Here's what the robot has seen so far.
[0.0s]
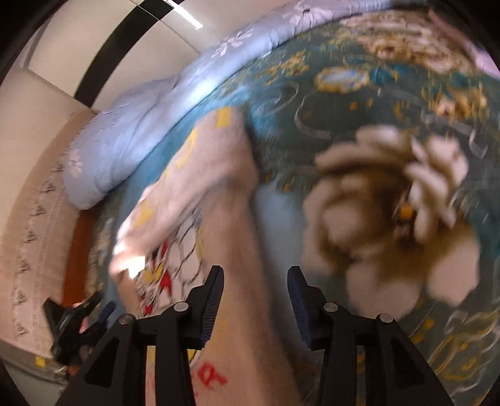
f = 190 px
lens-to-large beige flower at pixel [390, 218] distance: 0.109 metres
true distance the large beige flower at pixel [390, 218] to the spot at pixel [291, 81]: 0.257 metres
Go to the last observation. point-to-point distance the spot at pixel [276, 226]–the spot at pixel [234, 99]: 0.302 metres
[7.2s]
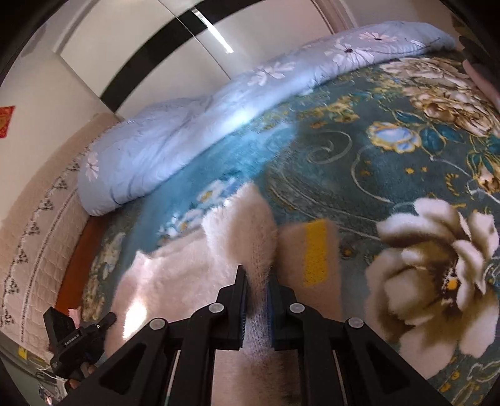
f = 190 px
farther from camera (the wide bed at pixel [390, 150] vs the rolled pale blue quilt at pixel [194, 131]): the rolled pale blue quilt
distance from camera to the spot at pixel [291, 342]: 0.063 metres
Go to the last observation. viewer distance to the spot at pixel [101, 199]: 0.704 metres
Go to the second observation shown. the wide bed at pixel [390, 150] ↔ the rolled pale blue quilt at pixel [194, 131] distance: 0.555 metres
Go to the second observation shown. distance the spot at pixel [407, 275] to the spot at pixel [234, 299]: 0.135 metres
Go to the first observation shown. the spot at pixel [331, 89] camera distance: 0.186 metres
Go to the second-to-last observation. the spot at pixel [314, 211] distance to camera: 0.147 metres
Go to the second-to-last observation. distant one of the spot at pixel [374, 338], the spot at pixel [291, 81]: the spot at pixel [291, 81]
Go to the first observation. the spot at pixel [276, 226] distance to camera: 0.165 metres
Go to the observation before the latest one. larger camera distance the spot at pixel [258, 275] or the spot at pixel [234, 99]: the spot at pixel [234, 99]
